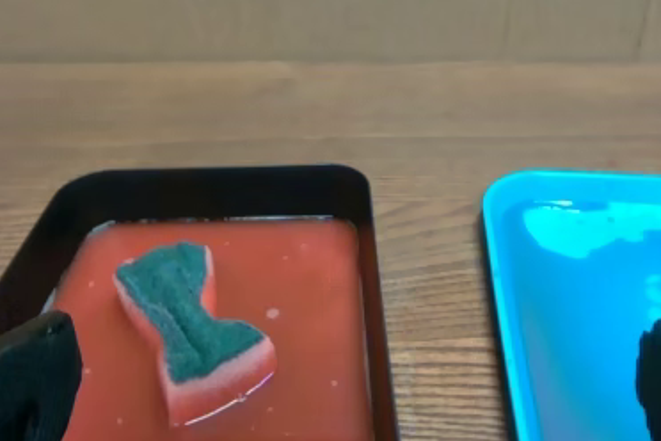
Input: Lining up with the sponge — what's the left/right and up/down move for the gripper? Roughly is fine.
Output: left: 6 cm and down: 13 cm
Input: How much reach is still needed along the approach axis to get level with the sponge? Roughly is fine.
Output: 12 cm
